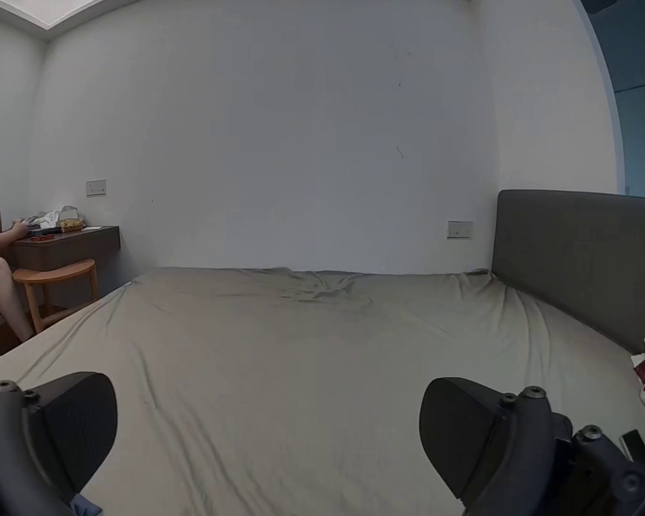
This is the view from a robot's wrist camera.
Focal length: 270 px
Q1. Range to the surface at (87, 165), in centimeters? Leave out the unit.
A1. 117.0

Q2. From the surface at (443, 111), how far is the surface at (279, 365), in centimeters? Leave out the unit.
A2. 150.0

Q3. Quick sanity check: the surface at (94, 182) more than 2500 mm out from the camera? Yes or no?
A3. No.

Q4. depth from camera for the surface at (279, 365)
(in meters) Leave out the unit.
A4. 0.624

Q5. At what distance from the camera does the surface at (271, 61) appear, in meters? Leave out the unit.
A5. 1.165

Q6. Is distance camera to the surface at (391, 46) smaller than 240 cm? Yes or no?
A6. Yes.

